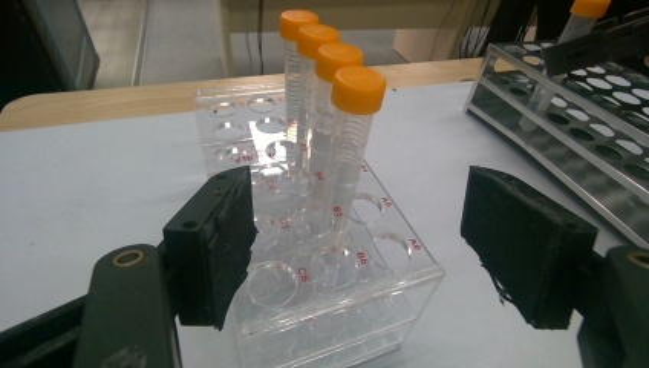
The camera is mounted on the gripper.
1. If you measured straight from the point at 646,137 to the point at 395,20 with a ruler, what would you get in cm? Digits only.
149.7
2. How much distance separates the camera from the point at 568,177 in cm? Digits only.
26.4
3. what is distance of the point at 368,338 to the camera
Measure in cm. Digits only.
14.8
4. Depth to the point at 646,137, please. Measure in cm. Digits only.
21.4
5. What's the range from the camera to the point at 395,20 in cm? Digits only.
152.1
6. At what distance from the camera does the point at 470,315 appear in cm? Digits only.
19.1
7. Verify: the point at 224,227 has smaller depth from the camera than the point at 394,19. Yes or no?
Yes.
